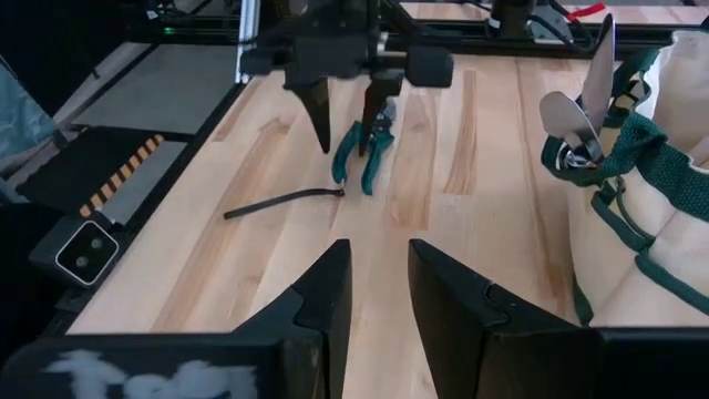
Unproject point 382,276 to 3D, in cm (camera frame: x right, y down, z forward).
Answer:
(2.5, 6.6, 30.4)

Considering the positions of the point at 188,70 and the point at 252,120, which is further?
the point at 188,70

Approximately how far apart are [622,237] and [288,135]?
0.341m

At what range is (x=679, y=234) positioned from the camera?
17.1 centimetres

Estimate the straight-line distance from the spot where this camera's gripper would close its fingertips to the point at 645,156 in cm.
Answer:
16.1

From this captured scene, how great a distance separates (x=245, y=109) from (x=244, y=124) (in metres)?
0.034

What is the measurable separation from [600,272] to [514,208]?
4.59 inches

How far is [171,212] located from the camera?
14.43 inches

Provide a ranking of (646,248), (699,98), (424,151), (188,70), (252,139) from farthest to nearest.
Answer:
(188,70), (252,139), (424,151), (699,98), (646,248)

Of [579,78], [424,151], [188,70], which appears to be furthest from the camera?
[188,70]

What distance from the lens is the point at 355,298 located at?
29.2cm

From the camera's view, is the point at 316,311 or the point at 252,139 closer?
the point at 316,311

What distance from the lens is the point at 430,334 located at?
8.7 cm

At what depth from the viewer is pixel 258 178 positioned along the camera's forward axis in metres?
0.389

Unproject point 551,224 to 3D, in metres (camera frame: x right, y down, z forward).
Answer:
(0.180, 0.024, 0.326)

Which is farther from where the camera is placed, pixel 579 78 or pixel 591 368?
pixel 579 78

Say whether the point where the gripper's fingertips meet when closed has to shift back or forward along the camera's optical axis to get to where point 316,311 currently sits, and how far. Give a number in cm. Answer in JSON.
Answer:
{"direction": "back", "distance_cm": 4.5}

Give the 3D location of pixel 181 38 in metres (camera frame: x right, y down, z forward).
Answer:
(-0.301, -0.281, 0.626)

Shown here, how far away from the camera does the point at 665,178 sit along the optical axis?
0.561 ft

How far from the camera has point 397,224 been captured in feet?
1.107

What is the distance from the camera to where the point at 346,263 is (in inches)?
3.43

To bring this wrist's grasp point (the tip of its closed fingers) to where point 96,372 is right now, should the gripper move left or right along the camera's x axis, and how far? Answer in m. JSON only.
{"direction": "left", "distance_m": 0.034}

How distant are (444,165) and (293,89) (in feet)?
0.576

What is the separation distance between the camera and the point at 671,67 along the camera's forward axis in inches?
10.25

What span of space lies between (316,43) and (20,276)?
331 mm

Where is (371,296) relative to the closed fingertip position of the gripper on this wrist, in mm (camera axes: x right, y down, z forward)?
(5, 61, 183)

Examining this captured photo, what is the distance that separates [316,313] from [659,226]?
0.648ft
